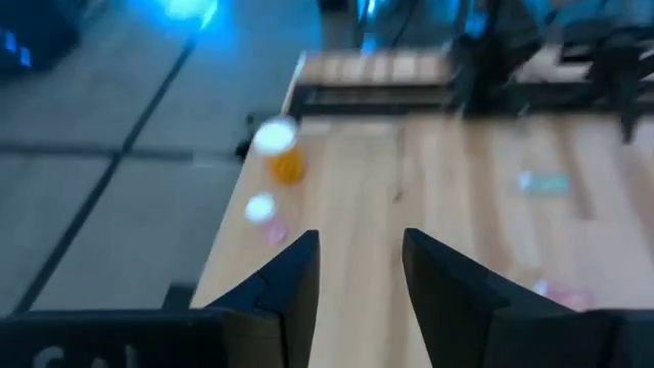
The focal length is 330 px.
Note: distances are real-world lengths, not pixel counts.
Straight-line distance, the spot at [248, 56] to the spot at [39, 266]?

roughly 1.67 metres

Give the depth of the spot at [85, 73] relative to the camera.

roughly 2.45 metres

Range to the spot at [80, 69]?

roughly 2.49 metres

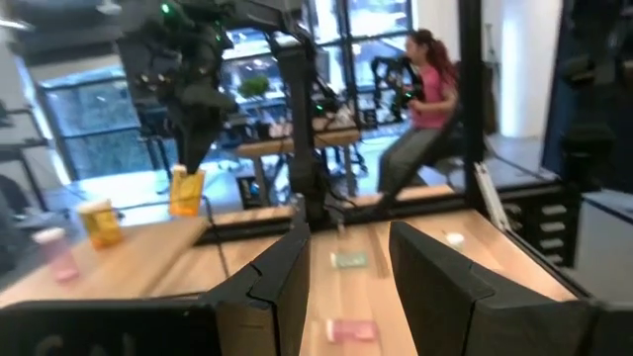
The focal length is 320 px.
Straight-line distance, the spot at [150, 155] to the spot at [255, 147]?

roughly 3.12 metres

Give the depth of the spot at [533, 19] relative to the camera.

roughly 3.30 metres

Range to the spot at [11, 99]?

roughly 3.83 metres

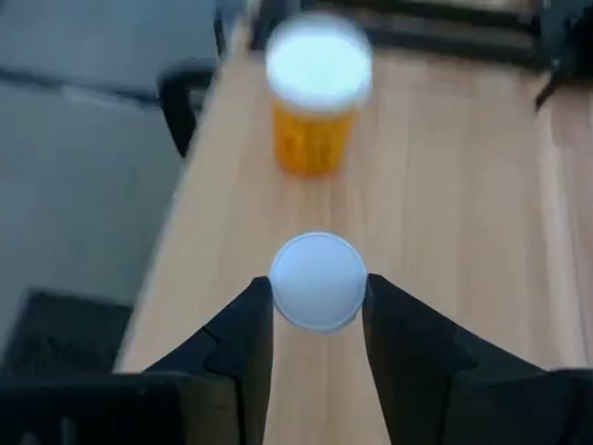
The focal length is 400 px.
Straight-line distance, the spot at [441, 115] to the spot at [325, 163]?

roughly 0.08 metres

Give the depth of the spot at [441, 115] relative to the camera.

roughly 0.24 metres

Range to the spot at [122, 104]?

roughly 1.41 metres

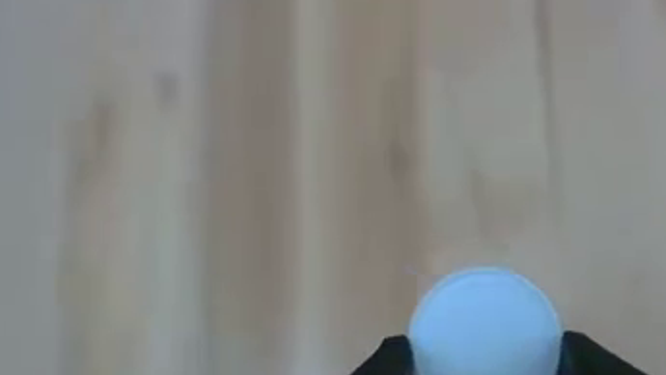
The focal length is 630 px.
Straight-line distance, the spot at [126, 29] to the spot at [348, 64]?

roughly 0.09 metres

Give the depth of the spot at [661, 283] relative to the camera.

roughly 0.19 metres

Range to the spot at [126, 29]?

roughly 0.26 metres

